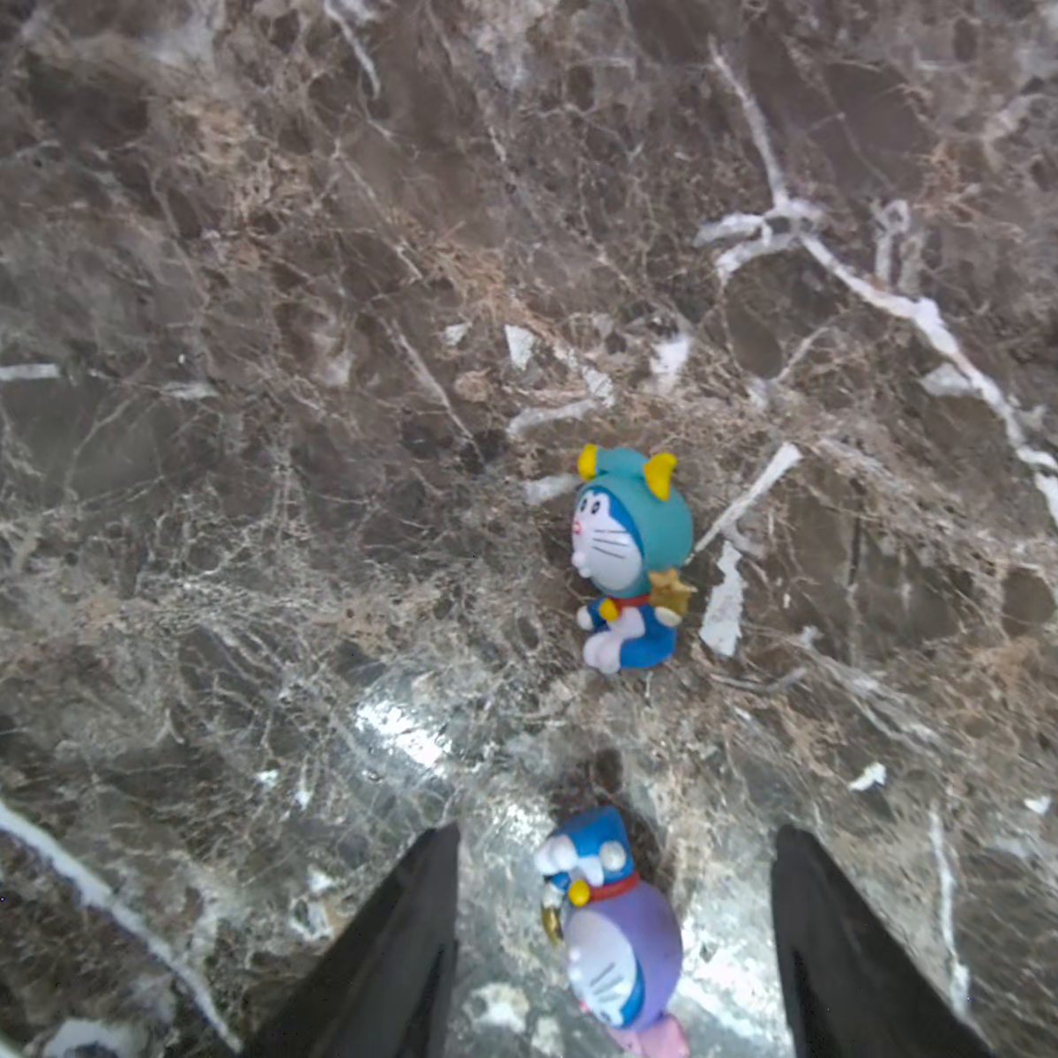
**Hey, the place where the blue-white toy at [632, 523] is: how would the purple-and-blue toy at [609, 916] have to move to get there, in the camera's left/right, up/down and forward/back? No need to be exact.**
right 0 cm, then up 8 cm, then back 1 cm

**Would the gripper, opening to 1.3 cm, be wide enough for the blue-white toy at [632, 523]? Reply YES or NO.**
NO

